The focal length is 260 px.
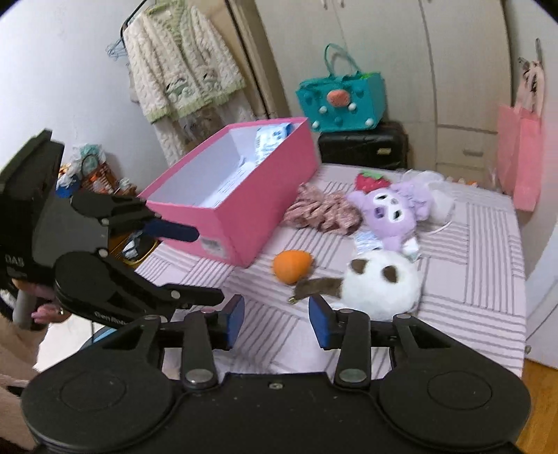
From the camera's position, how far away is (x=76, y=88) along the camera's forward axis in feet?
3.328

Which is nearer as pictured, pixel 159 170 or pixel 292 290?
pixel 292 290

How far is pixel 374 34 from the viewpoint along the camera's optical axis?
0.712 meters

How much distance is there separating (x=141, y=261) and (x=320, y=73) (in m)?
1.218

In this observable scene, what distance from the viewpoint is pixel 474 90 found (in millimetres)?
653

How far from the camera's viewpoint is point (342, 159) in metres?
0.969

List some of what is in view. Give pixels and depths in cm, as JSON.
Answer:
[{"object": "ball", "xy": [291, 265], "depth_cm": 30.3}, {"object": "cardigan", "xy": [178, 66], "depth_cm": 94.5}]

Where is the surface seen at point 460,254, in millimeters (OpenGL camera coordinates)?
(238, -15, -274)

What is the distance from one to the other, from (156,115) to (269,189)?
0.944m

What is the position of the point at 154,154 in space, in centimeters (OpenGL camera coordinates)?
(-84.7, 61.6, -160.2)

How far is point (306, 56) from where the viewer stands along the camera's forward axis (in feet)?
2.992

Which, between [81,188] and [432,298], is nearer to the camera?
[432,298]

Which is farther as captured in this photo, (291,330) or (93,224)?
(291,330)

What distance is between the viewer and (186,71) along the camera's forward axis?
3.225ft

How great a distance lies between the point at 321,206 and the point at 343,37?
0.909 metres

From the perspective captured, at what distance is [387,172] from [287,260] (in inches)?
11.06

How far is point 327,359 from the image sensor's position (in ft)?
0.772

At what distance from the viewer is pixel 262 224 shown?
372 mm
